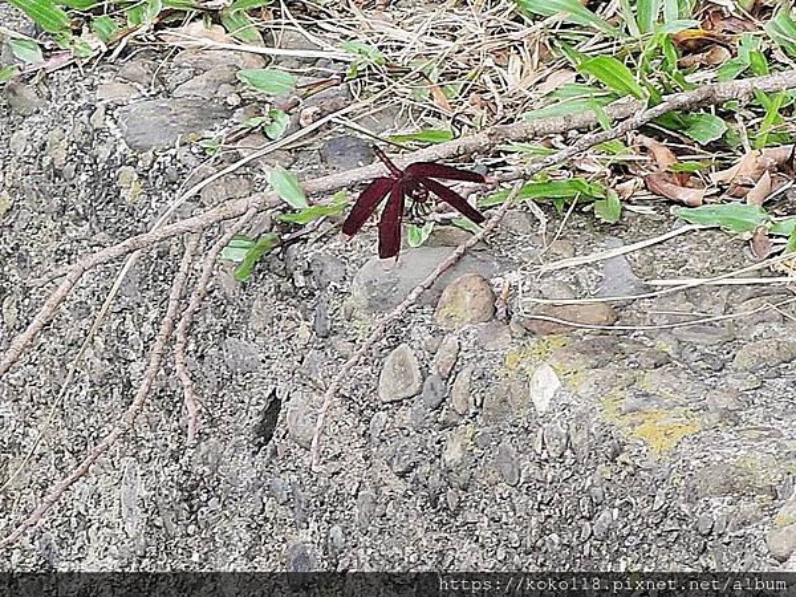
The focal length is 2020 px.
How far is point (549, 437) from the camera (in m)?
0.829
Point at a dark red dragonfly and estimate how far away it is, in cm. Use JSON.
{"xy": [398, 194], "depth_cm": 89.8}
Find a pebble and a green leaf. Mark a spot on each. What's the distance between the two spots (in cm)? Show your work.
Pebble: at (411, 272), depth ≈ 91.9 cm
Green leaf: at (551, 191), depth ≈ 94.5 cm
Offset in the image plane ≈ 7.6 cm
Depth offset = 94.5 − 91.9 = 2.6 cm
Straight-line distance = √(offset in the image plane² + depth offset²) = √(7.6² + 2.6²) = 8.0 cm
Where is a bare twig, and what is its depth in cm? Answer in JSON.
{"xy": [190, 317], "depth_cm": 92.7}
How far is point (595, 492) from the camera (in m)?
0.805
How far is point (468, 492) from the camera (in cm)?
85.6
